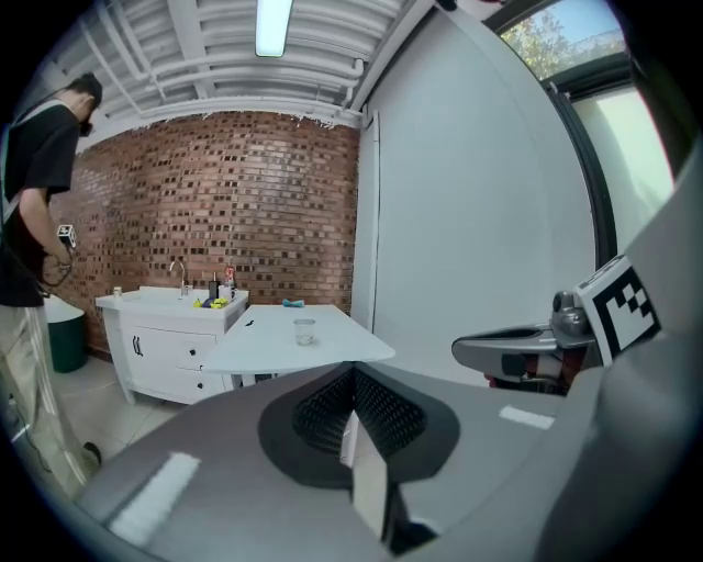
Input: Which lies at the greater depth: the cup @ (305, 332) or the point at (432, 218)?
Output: The point at (432, 218)
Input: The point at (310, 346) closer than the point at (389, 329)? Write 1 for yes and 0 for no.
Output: 1
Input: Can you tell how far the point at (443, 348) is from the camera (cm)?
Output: About 55.6cm
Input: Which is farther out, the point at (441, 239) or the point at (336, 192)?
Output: The point at (336, 192)
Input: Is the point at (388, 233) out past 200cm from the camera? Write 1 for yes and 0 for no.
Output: 0
